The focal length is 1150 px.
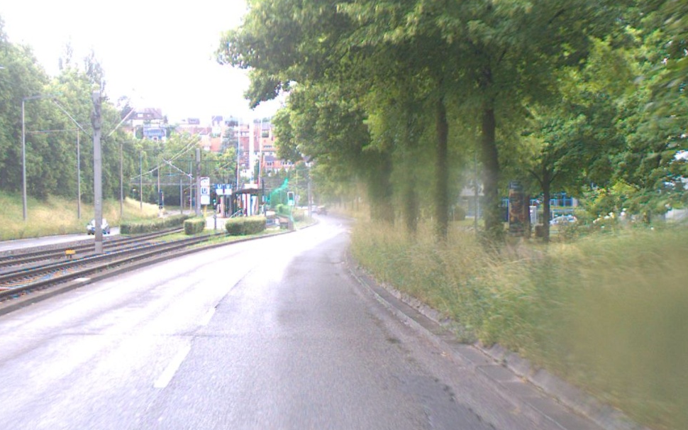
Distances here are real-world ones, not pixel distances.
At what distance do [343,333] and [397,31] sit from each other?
14.1ft

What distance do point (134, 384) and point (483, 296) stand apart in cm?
496

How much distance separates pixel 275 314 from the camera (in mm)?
19049

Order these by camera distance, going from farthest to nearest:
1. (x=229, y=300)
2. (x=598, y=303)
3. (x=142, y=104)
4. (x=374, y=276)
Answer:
(x=142, y=104) → (x=374, y=276) → (x=229, y=300) → (x=598, y=303)

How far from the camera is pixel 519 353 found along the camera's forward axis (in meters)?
11.8

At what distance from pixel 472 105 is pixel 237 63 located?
14.2 feet

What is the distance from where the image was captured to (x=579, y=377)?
9.84 meters

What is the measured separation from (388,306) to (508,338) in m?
9.38

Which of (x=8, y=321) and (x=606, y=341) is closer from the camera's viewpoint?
(x=606, y=341)

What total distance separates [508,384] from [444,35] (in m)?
7.03

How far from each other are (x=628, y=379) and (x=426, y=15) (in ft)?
29.1

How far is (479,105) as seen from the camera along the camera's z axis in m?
17.3

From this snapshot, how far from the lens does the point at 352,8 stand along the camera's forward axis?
18.9 metres

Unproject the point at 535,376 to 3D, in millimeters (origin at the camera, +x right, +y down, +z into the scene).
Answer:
(1777, 1432, 10728)

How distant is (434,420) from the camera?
9.21 metres

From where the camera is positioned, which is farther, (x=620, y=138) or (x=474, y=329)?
(x=620, y=138)

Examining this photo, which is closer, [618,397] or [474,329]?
[618,397]

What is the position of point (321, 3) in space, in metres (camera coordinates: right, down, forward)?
(-0.36, -3.26, 18.50)

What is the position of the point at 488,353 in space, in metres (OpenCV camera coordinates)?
(1.64, 1.50, 13.06)

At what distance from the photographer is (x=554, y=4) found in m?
18.4

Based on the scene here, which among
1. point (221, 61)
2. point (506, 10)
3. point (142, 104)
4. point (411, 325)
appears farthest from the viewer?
point (142, 104)

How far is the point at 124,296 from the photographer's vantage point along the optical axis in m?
22.7

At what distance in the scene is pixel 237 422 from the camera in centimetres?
877
